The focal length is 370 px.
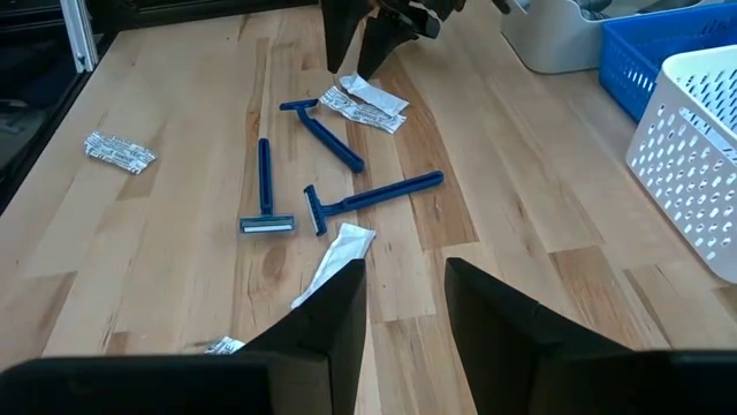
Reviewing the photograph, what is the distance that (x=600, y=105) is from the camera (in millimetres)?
365

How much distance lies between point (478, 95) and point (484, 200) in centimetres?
14.3

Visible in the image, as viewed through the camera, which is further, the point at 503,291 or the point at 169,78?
the point at 169,78

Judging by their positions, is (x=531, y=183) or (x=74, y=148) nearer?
(x=531, y=183)

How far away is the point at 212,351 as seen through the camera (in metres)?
0.240

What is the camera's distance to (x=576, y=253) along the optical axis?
0.266m

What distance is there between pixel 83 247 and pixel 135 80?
0.255 meters

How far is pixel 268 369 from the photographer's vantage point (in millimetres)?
34

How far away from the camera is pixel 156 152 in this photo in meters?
0.371

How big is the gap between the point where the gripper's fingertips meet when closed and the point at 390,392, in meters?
0.142

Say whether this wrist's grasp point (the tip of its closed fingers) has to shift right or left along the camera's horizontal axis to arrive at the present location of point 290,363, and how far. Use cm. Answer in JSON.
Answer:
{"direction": "left", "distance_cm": 1.9}

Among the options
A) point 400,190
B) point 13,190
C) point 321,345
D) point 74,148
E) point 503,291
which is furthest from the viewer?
point 74,148

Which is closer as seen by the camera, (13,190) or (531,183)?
(531,183)

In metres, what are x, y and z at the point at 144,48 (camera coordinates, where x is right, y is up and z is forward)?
(-0.320, 0.219, 0.510)

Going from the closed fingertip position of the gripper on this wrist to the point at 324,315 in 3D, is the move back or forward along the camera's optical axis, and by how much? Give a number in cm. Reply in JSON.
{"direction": "back", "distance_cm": 3.9}

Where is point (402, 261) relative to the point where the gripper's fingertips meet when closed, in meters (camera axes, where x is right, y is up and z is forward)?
(0.009, -0.021, 0.164)

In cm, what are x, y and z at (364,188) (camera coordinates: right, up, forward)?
(-0.9, 1.6, 32.1)

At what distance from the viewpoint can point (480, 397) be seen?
8.0 cm

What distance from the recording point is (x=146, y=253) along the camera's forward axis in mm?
295

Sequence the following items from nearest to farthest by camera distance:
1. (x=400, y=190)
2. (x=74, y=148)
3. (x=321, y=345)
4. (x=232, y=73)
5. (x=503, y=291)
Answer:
(x=321, y=345)
(x=503, y=291)
(x=400, y=190)
(x=74, y=148)
(x=232, y=73)

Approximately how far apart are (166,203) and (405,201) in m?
0.210

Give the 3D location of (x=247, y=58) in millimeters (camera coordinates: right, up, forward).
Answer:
(-164, 191, 474)

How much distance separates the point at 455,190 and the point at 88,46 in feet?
1.703

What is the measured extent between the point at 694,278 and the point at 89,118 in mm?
585

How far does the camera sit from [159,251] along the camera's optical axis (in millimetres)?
295

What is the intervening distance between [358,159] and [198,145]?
0.552 feet

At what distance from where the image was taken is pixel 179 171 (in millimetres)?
352
